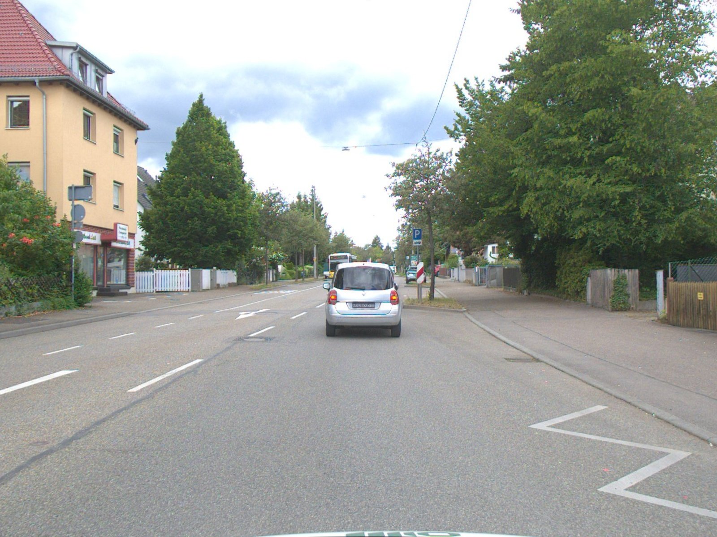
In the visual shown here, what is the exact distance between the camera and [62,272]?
26.0 m

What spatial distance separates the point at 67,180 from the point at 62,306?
911 centimetres

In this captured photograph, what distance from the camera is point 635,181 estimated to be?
78.8 feet

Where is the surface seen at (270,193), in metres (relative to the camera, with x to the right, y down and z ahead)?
(-6.55, -5.32, 53.78)

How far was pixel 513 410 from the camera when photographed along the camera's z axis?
26.0 feet

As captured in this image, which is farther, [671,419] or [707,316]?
[707,316]

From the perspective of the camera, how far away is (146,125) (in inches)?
1631

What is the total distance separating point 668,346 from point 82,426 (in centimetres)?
1033

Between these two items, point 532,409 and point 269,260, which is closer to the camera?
point 532,409

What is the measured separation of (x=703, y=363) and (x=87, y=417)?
28.9 ft

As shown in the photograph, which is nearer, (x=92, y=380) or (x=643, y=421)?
(x=643, y=421)

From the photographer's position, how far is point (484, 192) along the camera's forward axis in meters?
26.2

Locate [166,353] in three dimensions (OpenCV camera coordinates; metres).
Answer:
(-3.54, 1.49, 13.39)

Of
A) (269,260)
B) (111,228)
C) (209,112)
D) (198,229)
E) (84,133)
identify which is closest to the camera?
(84,133)

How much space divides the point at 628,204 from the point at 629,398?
14797 millimetres

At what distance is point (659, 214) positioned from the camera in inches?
869

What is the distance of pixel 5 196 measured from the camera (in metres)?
19.3

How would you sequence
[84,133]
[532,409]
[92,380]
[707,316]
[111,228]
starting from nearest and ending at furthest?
[532,409] < [92,380] < [707,316] < [84,133] < [111,228]

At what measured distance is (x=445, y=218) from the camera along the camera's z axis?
2798cm

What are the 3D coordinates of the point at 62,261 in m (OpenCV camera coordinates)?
(-10.12, -0.24, 24.83)

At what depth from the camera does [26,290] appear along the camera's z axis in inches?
905

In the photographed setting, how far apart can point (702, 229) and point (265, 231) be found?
34.9 metres

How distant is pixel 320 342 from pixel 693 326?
887 centimetres
